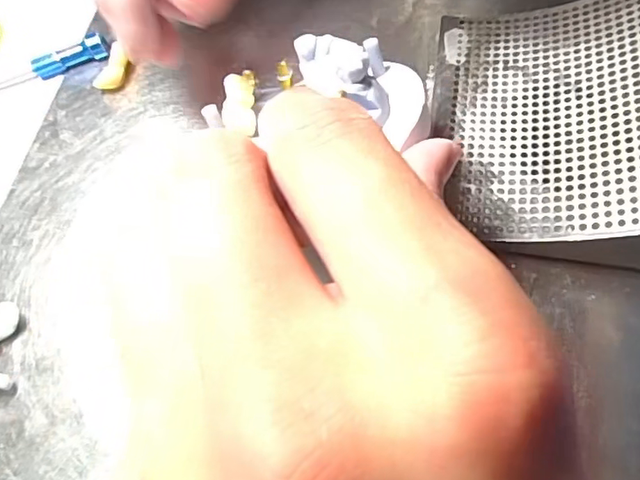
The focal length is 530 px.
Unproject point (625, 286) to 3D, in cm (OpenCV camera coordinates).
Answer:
(9.6, 1.5, 16.0)

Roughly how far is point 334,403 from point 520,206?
0.124 metres

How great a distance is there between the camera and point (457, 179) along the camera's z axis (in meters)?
0.173

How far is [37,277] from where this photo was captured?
7.21 inches

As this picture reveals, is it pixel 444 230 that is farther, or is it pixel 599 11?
pixel 599 11

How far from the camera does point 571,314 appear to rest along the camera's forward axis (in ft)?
0.520

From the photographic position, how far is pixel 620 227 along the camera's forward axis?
0.146 metres

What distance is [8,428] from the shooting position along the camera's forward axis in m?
0.163

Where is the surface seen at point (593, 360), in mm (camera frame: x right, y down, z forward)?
(82, 36, 153)

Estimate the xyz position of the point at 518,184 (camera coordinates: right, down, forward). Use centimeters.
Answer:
(6.5, -1.8, 16.7)

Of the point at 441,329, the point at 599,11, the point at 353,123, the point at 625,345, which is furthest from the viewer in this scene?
the point at 599,11

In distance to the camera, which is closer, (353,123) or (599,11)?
(353,123)

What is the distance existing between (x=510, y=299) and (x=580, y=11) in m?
0.168

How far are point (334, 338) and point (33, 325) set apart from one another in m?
0.144

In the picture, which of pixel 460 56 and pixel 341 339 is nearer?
pixel 341 339

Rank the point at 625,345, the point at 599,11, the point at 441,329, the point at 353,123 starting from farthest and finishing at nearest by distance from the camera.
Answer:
the point at 599,11 → the point at 625,345 → the point at 353,123 → the point at 441,329

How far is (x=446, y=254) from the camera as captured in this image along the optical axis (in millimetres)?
67

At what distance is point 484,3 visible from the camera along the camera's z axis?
21.5 centimetres

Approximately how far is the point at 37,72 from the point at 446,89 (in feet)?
0.533

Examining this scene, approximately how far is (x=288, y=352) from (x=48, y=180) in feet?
0.550

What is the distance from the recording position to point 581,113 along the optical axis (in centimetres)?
16.8

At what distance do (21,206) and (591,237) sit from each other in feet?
0.629

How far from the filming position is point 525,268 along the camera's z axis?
0.544ft
